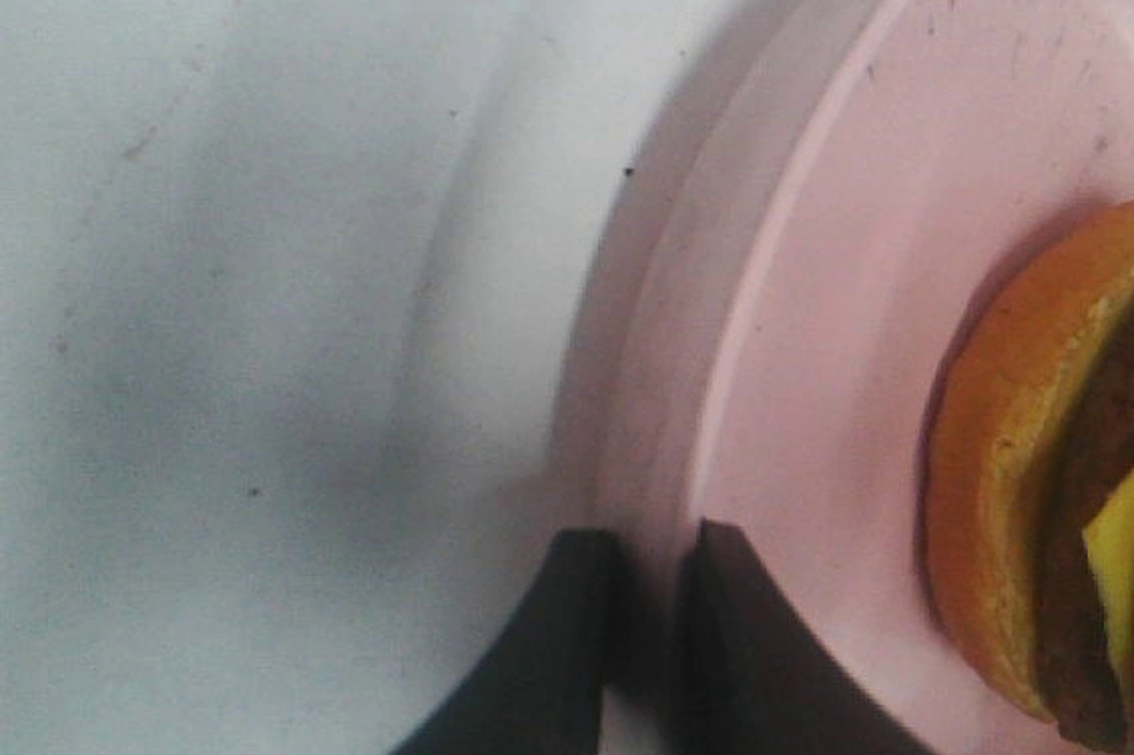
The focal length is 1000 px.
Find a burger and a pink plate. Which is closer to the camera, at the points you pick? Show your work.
Burger: pixel (1104, 533), depth ≈ 15.5 cm
Pink plate: pixel (1014, 65), depth ≈ 18.4 cm
Compare the depths: 15.5 < 18.4
Closer to the camera: burger
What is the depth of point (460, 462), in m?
0.137
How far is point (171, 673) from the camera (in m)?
0.117
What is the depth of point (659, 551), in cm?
10.9
